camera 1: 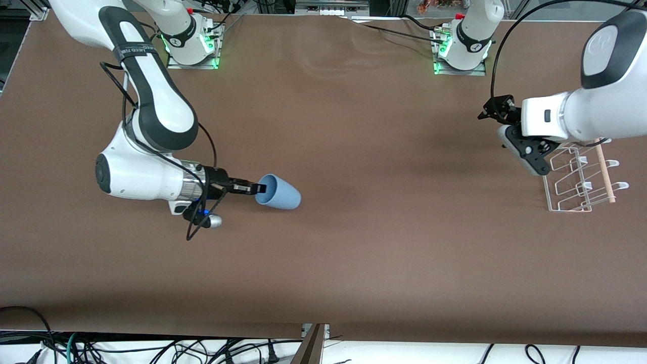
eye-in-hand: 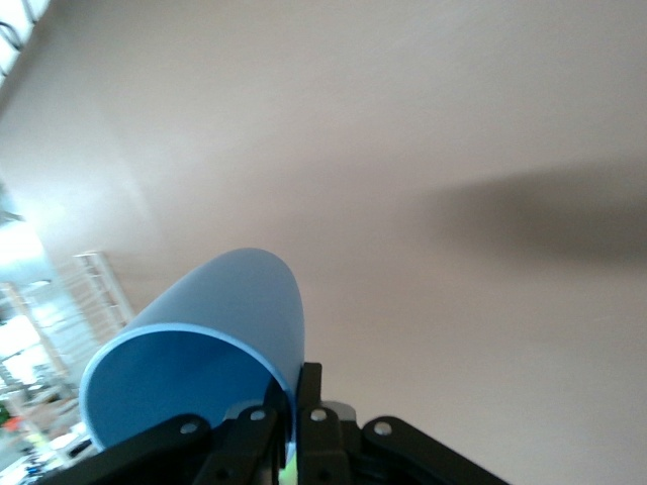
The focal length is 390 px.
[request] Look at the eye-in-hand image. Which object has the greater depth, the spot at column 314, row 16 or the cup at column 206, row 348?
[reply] spot at column 314, row 16
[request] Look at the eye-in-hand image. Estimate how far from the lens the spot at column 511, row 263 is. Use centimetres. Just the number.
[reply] 32.4
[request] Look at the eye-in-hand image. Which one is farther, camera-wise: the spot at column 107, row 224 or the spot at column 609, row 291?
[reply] spot at column 107, row 224
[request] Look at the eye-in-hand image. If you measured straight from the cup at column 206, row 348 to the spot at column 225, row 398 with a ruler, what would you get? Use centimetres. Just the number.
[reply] 2.8
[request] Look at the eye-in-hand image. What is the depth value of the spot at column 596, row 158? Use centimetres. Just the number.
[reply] 25.8
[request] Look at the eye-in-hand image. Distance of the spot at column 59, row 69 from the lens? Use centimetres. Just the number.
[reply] 64.4
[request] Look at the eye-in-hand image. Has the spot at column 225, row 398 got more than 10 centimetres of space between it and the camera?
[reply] Yes
